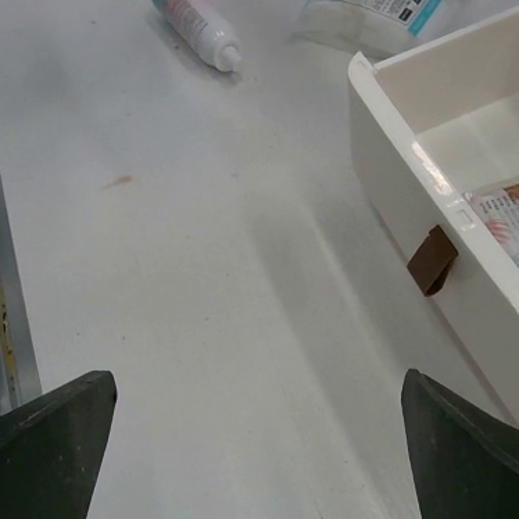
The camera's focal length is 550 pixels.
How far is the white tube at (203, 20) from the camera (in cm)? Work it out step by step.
Actual size: about 4.0 cm
Endpoints: (184, 38), (214, 11)
Size in pixels = sqrt((214 - 184)^2 + (38 - 11)^2) = 40 px
Depth = focal length * actual size / size in pixels = 550 * 4.0 / 40 = 55.0 cm
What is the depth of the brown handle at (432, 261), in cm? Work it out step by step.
Actual size: about 2.0 cm
Endpoints: (417, 251), (447, 272)
Size in pixels = sqrt((447 - 417)^2 + (272 - 251)^2) = 37 px
Depth = focal length * actual size / size in pixels = 550 * 2.0 / 37 = 29.7 cm
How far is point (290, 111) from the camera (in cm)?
51.2
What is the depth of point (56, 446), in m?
0.113
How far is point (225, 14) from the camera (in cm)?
59.2
